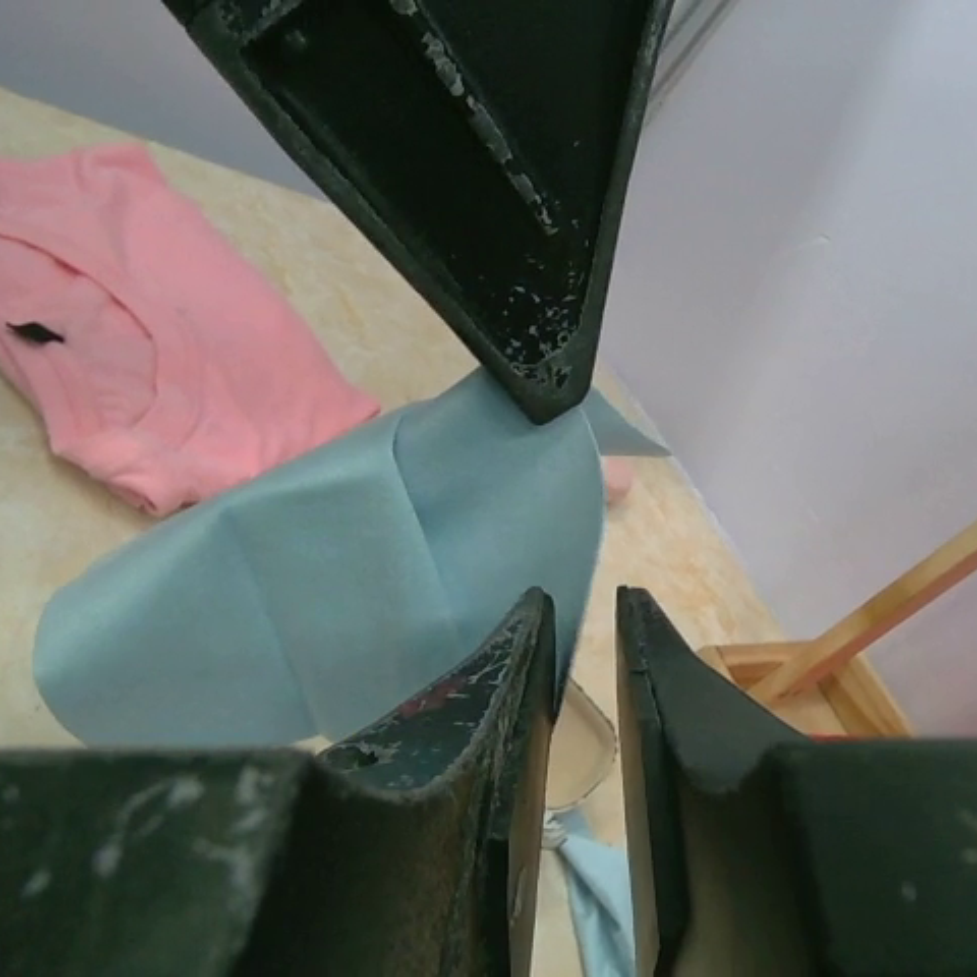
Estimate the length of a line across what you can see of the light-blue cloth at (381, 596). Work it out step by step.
Actual size ~ 11.6 cm
Edge pixels: (80, 738), (602, 493)
Size in the image = sqrt((602 - 80)**2 + (738 - 493)**2) = 577 px
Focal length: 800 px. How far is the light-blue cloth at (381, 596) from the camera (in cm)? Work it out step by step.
Distance from the camera = focal length * actual size / size in the image = 800 * 11.6 / 577 = 16.1 cm
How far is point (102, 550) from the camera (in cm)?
35.1
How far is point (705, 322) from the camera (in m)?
0.807
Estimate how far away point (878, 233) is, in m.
0.701
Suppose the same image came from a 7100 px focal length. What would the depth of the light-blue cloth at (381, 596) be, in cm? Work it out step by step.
Distance from the camera = focal length * actual size / size in the image = 7100 * 11.6 / 577 = 142.7 cm
